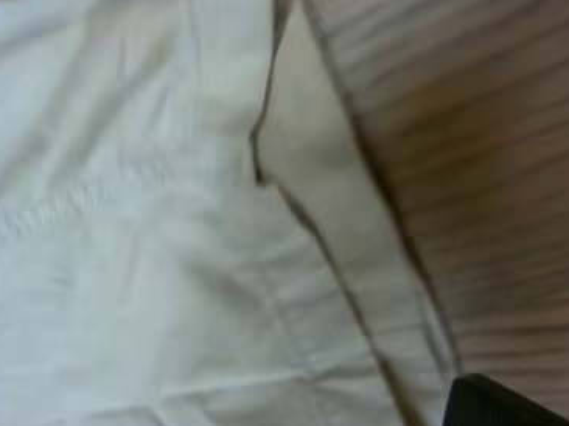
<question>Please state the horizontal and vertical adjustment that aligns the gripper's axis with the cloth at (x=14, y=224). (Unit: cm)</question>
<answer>It's 10.1 centimeters to the left and 3.9 centimeters down in the gripper's frame.</answer>
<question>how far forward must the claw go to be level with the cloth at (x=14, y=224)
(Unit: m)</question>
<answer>0.159 meters along the approach axis.</answer>
